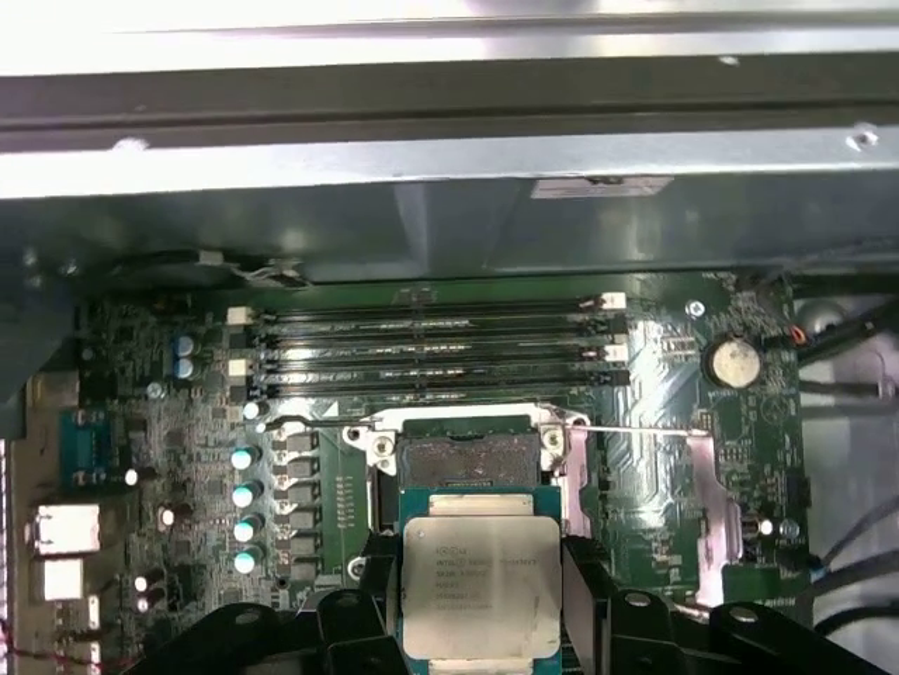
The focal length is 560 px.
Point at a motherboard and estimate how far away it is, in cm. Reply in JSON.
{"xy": [247, 429], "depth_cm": 23.2}
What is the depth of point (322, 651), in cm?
10.0
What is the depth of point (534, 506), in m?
0.155
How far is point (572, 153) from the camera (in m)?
0.087
